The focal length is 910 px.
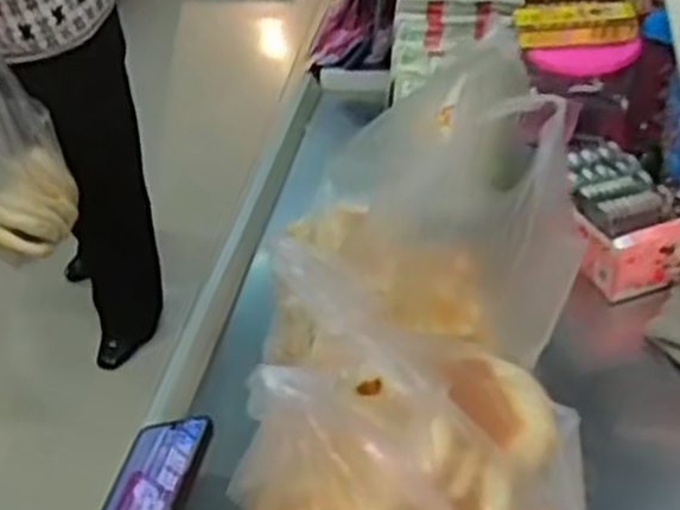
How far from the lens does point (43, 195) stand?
1.583 meters

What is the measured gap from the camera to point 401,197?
2.883ft

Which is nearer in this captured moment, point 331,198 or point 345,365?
point 345,365

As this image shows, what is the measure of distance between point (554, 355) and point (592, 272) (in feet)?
0.307

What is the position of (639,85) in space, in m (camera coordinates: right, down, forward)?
(0.307, -0.173, 0.948)

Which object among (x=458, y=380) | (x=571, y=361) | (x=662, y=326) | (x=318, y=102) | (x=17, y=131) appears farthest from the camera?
(x=17, y=131)

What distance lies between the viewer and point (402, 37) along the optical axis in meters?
1.118

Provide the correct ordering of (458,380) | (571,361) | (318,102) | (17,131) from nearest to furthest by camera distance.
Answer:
(458,380) < (571,361) < (318,102) < (17,131)

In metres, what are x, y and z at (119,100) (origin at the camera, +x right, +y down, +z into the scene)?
(-0.419, -0.293, 1.729)

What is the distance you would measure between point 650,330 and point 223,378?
45.0 centimetres

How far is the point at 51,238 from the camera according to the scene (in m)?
1.586

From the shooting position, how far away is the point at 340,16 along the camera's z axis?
4.381 ft

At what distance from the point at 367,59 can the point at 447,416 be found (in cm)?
74.6

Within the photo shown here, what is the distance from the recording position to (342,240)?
90.8 cm

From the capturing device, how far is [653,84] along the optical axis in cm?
95.8

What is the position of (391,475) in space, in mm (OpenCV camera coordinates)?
(31, 134, 546)

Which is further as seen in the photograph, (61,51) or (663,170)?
(61,51)

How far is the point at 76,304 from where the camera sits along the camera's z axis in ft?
7.895

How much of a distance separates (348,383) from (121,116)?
3.845 feet

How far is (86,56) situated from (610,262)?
110.1 cm

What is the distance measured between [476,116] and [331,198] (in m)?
0.174

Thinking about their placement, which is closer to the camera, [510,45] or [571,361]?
[510,45]

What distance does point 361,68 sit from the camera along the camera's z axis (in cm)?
125.0
